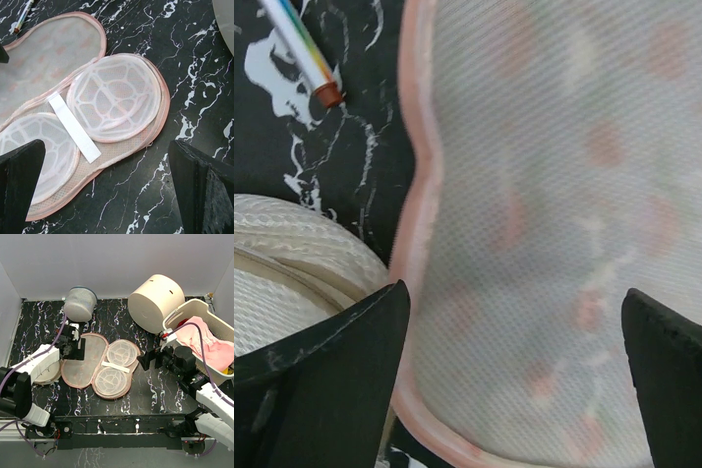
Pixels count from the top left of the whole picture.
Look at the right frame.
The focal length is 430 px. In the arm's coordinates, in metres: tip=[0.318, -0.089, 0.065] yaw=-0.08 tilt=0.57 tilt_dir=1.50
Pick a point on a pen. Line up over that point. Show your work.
Pen: at (301, 49)
Going straight down, the gripper lands at: (515, 249)
Error right in the picture ~ -0.083 m
Error up in the picture ~ 0.085 m
Picture right, in the arm's axes = (cos(yaw), sin(yaw)) = (cos(-0.08), sin(-0.08)) = (0.997, -0.080)
Picture up, in the arm's axes = (-sin(yaw), cos(yaw)) = (0.080, 0.997)
Move = error right * picture right + error up * picture up = -0.083 * (0.997, -0.080) + 0.085 * (0.080, 0.997) = (-0.076, 0.091) m
Goal = tip + move = (0.318, -0.089) + (-0.076, 0.091) = (0.242, 0.002) m
Distance to move = sqrt((-0.076)**2 + 0.091**2) = 0.119 m
Lined up already (within 0.02 m)? 0.119 >= 0.02, so no
